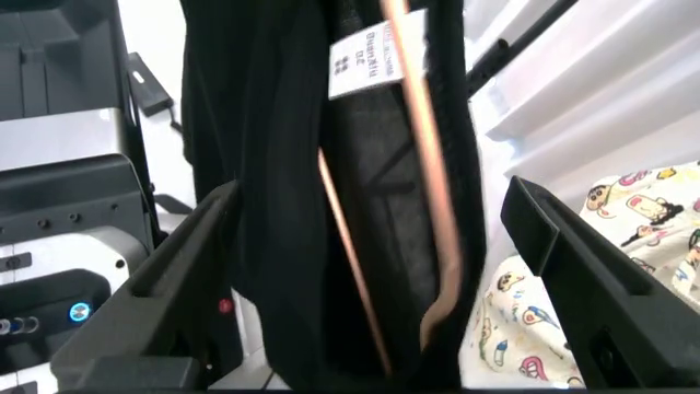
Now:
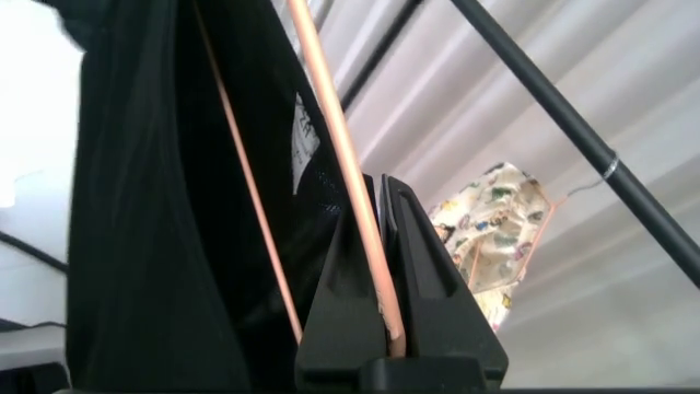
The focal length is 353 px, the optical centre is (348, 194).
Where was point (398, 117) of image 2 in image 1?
[594, 41]
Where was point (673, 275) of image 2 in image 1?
out of view
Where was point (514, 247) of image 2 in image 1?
out of view
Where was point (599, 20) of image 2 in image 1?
out of view
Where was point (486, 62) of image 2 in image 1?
out of view
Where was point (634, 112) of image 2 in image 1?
out of view
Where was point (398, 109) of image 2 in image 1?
[597, 30]
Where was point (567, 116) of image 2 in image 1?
out of view
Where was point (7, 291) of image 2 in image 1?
[185, 179]
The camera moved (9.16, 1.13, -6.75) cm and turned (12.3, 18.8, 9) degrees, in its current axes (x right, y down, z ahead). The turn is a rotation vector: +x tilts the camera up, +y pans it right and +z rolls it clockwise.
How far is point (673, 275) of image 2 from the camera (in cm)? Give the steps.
Same point in image 1: out of view, so can't triangulate
Estimated depth ≈ 73.2 cm
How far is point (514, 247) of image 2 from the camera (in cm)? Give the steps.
Same point in image 1: out of view, so can't triangulate
Estimated depth ≈ 48.0 cm
